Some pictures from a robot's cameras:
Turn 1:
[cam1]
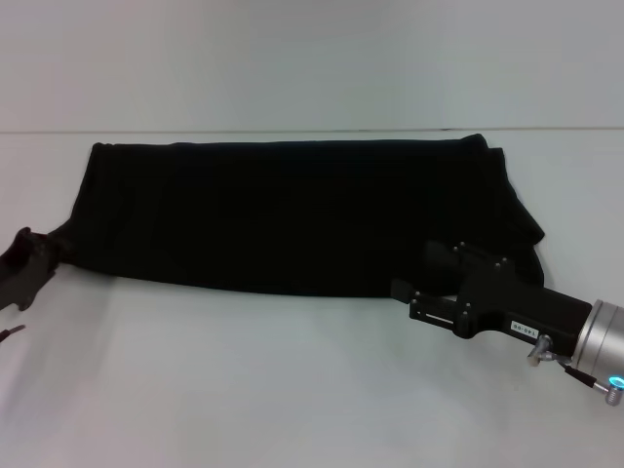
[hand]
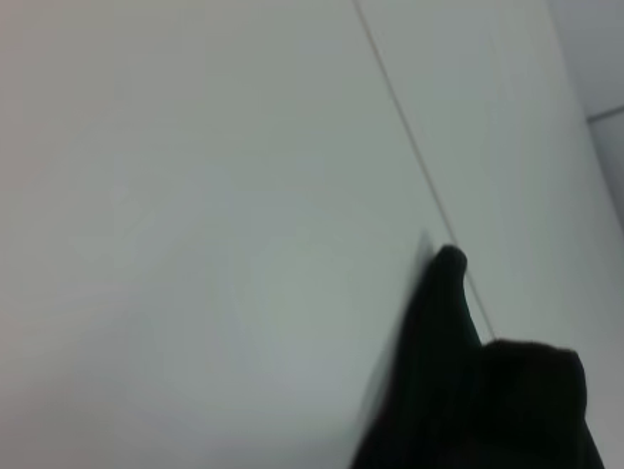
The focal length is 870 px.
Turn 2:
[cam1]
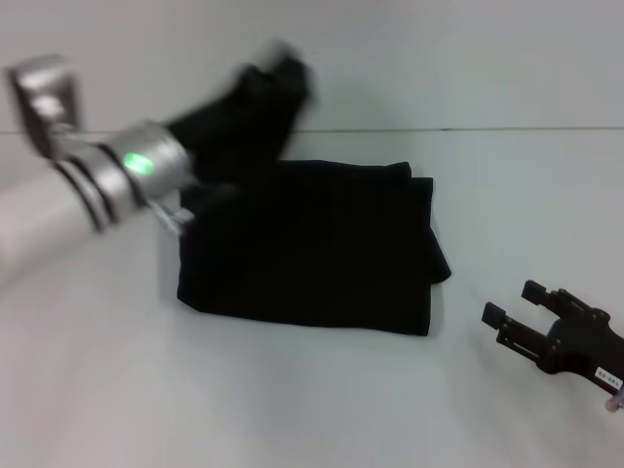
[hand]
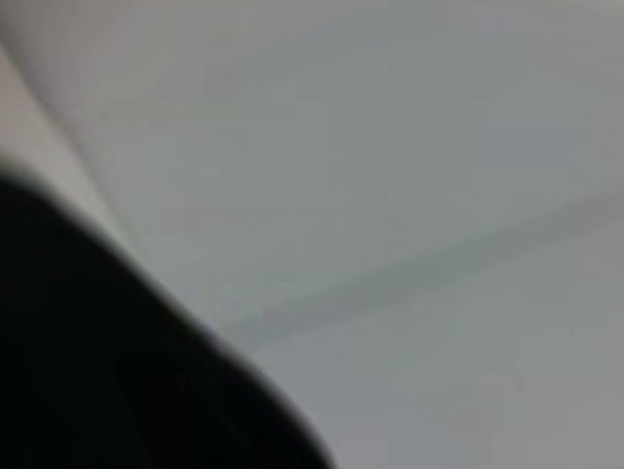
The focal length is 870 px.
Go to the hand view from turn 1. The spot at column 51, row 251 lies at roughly 15.3 cm from the camera.
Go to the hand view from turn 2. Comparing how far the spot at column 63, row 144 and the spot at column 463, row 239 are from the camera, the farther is the spot at column 463, row 239.
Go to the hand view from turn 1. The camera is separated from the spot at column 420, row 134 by 37.5 cm.
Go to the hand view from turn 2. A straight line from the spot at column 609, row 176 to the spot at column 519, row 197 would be 12.2 cm long.
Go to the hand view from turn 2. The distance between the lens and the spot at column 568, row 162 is 109.2 cm.
